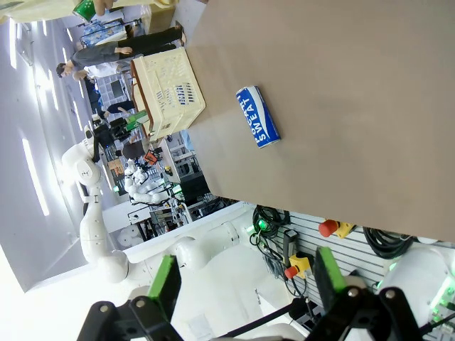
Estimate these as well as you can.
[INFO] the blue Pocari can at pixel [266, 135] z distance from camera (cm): 51.1
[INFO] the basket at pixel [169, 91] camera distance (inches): 31.3
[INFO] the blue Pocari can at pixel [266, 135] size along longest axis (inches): 5.0
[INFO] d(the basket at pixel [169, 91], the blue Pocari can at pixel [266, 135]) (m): 0.438
